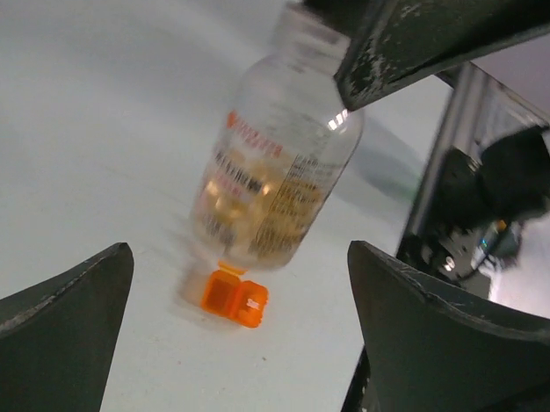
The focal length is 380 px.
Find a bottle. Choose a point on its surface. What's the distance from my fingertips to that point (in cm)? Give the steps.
Where the fingertips would meet: at (239, 250), depth ≈ 14.9 cm
Bottle: at (291, 133), depth ≈ 12.4 cm
Forward = object depth - fingertip depth = 12.4 - 14.9 = -2.5 cm
Right of the fingertips ≈ 1.7 cm
Down from the fingertips ≈ -4.2 cm
Distance = sqrt(forward^2 + right^2 + down^2) = sqrt((-2.5)^2 + 1.7^2 + (-4.2)^2) = 5.2 cm
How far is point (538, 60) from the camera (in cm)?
60.0
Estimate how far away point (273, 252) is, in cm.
15.0
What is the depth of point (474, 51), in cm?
11.1
